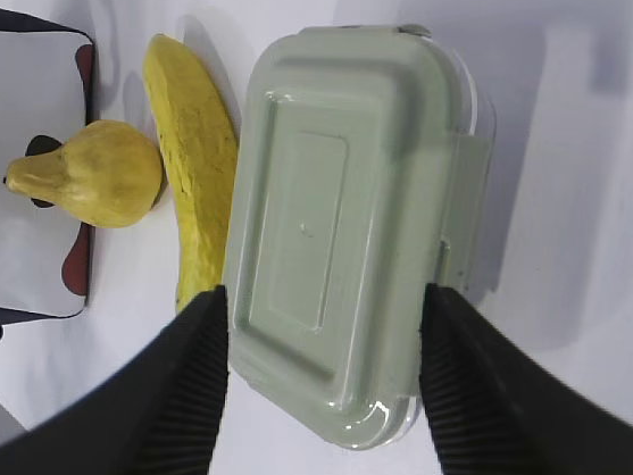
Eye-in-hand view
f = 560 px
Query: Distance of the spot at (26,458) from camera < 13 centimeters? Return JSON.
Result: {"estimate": true}
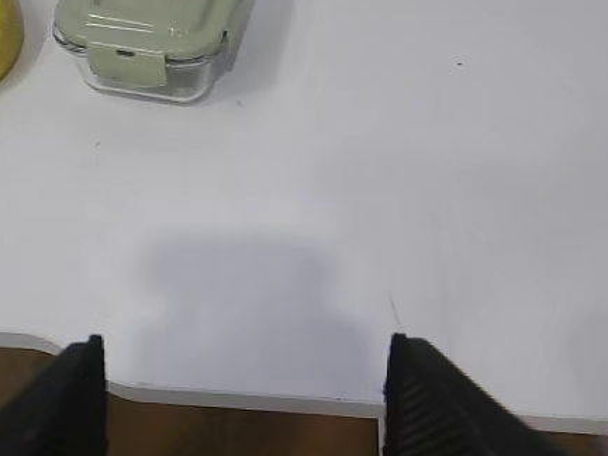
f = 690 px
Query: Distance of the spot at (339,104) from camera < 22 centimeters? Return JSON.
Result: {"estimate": false}
